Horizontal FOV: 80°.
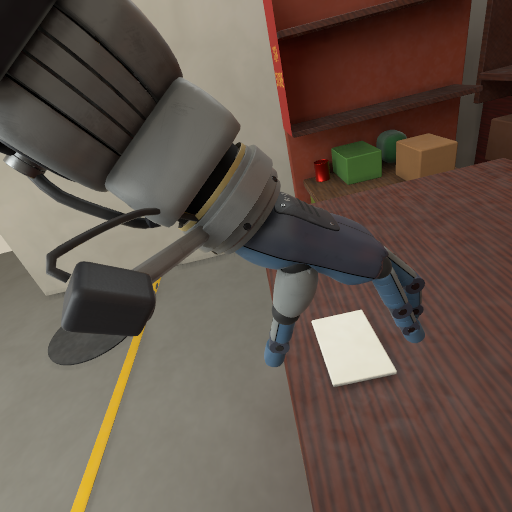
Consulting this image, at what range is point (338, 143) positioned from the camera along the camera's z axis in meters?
1.70

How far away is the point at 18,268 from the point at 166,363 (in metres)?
2.71

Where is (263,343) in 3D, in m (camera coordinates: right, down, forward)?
(0.041, 0.482, 1.684)

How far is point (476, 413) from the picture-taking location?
440 mm

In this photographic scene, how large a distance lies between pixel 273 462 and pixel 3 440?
137.7cm

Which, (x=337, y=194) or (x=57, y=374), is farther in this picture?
(x=57, y=374)

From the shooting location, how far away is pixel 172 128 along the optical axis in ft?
0.44

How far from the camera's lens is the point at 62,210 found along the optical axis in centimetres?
230.1

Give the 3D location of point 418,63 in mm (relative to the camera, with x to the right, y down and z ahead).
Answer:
(815, -965, 1534)

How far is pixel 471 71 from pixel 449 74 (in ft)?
2.34

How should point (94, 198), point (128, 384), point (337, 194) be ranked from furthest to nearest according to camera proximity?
point (94, 198) → point (128, 384) → point (337, 194)

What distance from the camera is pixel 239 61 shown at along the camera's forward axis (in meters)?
1.91

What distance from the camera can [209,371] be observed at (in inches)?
63.14

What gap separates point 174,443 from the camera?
1.32 metres

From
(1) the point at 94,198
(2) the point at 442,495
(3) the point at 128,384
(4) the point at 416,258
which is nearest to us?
(2) the point at 442,495

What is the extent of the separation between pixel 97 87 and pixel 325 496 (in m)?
0.49

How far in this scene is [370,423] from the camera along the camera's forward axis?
460 mm

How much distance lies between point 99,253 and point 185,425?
1.68 m

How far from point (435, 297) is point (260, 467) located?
96.1 cm

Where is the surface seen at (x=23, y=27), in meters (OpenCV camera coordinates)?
(-0.077, -0.075, 0.101)

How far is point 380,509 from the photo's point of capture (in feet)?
1.23

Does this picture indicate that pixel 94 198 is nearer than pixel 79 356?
No

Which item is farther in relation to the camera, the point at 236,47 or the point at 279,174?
the point at 279,174
